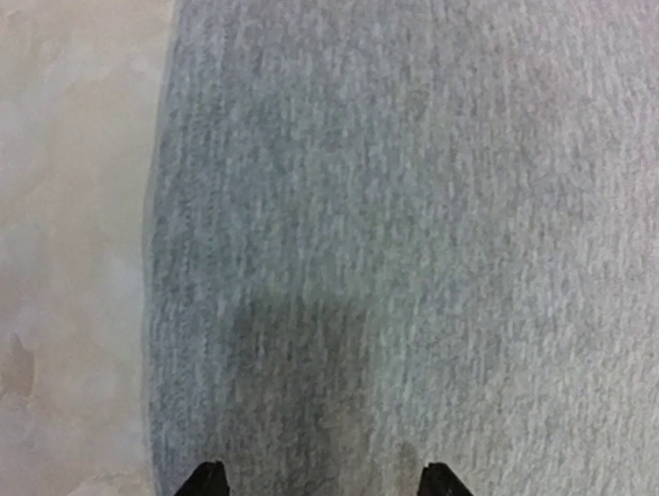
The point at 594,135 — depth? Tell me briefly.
From where the picture was taken, the point at 594,135 is about 13 cm away.
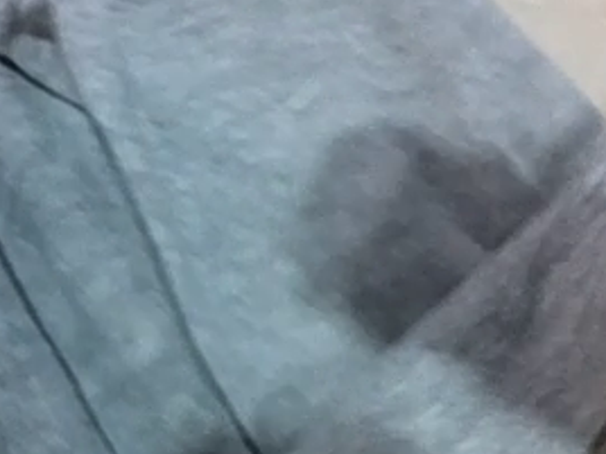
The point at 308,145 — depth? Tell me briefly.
From where the picture was taken, the point at 308,145 is about 13 cm away.
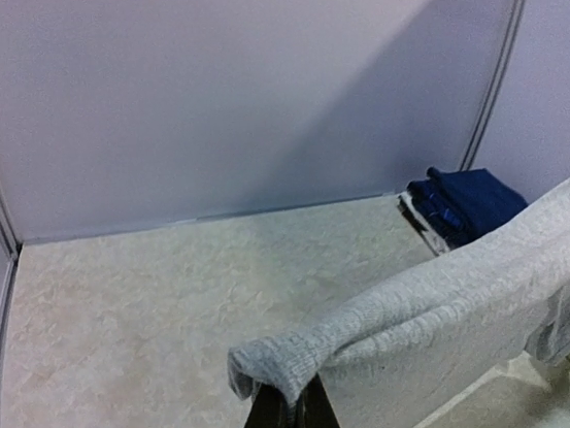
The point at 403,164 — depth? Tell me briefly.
From where the picture was taken, the point at 403,164 is about 87 cm away.
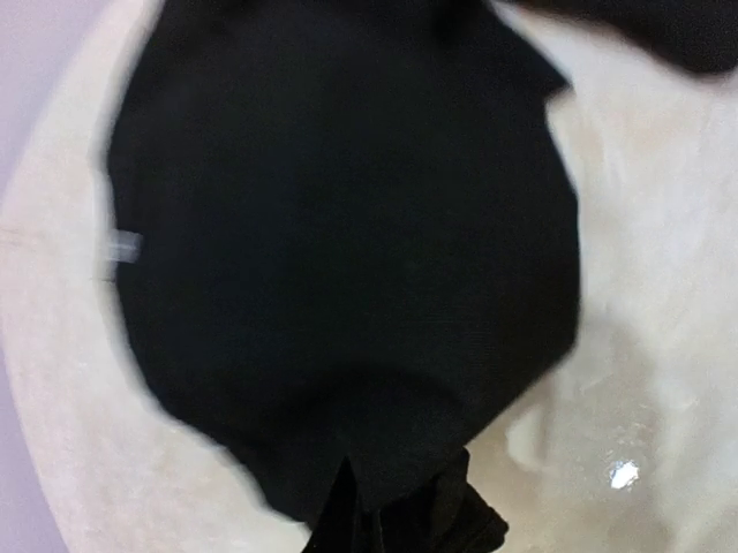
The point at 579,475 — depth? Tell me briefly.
From where the picture was taken, the point at 579,475 is about 12 cm away.
